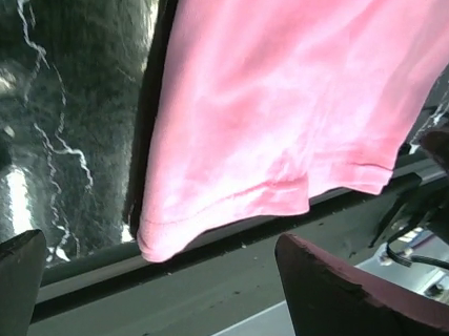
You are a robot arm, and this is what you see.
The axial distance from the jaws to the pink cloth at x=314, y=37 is 81 millimeters.
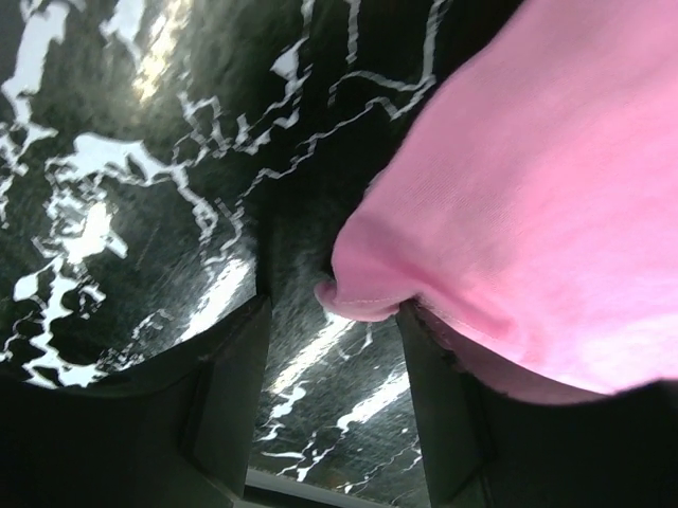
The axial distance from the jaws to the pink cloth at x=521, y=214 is 10 millimeters.
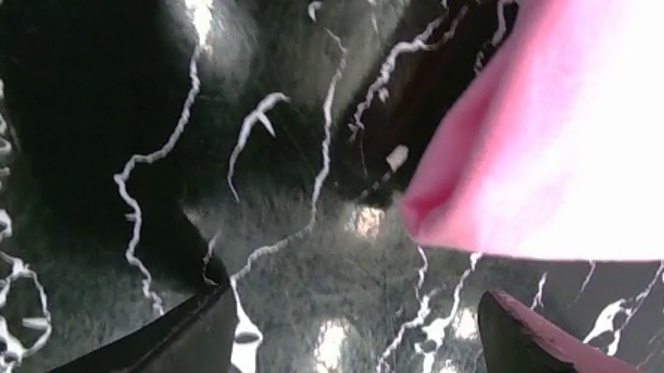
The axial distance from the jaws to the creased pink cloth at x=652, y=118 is 34 millimeters.
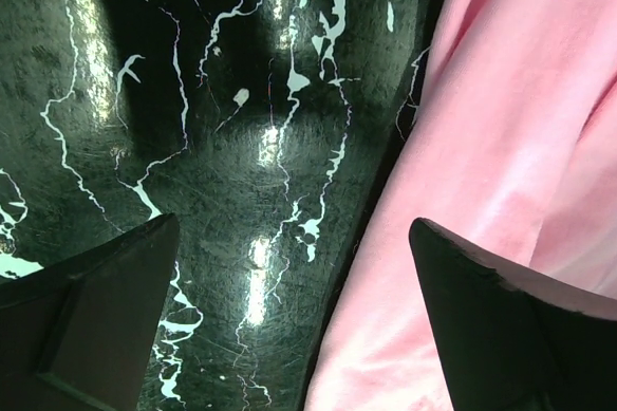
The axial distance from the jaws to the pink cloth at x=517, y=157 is 40 millimeters.
